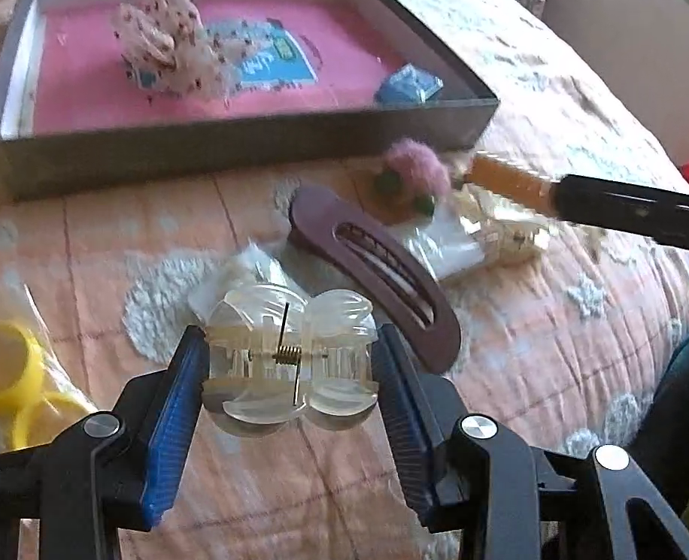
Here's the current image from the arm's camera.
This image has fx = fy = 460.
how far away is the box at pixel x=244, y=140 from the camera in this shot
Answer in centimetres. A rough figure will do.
21 centimetres
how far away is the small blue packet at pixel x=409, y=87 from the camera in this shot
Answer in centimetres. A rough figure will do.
28 centimetres
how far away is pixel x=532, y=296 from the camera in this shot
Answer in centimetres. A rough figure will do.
26 centimetres
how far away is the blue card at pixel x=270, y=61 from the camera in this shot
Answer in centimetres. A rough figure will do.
29 centimetres
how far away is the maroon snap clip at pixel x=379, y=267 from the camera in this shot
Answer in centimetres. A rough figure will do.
20 centimetres
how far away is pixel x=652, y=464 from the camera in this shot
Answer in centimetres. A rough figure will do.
24 centimetres
